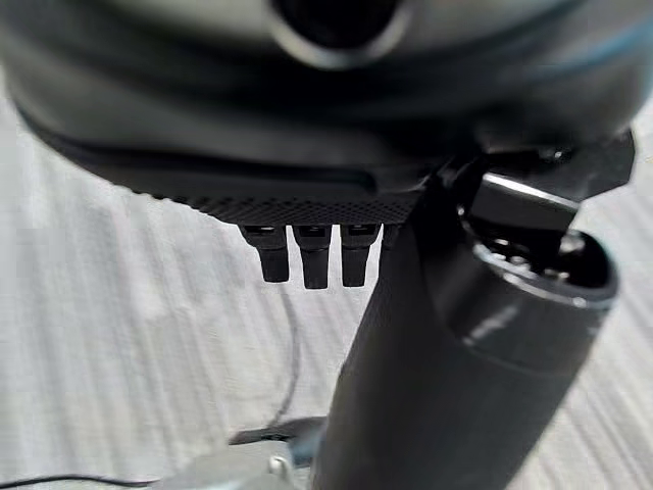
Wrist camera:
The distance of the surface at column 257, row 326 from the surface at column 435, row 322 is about 67.6 cm.
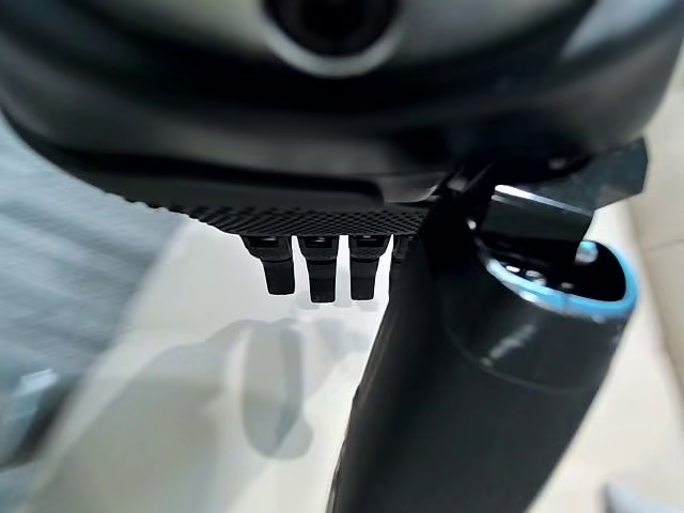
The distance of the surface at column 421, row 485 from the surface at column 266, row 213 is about 7.1 cm.
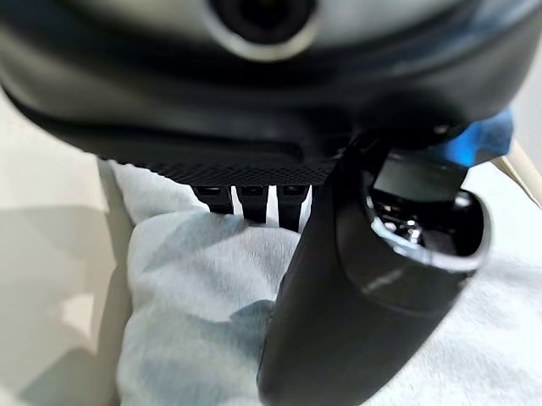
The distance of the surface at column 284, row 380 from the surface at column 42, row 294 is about 14.0 cm.
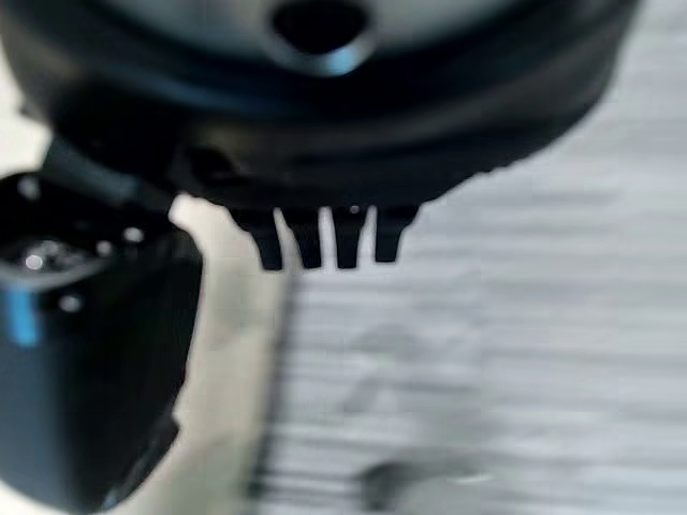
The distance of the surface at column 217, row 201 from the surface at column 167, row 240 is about 1.4 cm.
